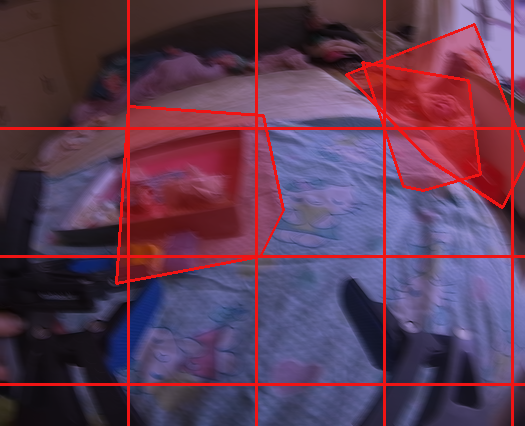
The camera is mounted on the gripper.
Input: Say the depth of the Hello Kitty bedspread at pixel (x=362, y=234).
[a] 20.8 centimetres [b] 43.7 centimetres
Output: [a] 20.8 centimetres
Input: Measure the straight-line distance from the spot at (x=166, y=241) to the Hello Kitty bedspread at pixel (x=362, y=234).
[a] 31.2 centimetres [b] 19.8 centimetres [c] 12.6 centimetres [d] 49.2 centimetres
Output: [b] 19.8 centimetres
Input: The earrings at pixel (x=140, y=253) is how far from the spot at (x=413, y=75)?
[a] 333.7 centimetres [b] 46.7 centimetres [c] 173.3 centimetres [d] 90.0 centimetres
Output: [c] 173.3 centimetres
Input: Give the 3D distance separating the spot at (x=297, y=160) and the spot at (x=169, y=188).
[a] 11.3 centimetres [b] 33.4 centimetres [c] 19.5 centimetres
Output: [c] 19.5 centimetres
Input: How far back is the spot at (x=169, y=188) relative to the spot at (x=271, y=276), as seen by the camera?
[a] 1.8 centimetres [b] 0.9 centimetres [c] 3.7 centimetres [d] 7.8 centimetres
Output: [c] 3.7 centimetres
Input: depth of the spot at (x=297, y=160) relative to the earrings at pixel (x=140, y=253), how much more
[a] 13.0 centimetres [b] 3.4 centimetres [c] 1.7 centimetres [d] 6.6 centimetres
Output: [a] 13.0 centimetres
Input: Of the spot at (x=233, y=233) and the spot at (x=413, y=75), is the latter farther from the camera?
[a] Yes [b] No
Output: [a] Yes
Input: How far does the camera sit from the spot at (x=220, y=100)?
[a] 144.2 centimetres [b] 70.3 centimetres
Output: [b] 70.3 centimetres
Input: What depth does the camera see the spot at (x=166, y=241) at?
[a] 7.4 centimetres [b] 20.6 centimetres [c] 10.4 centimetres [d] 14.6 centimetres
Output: [b] 20.6 centimetres
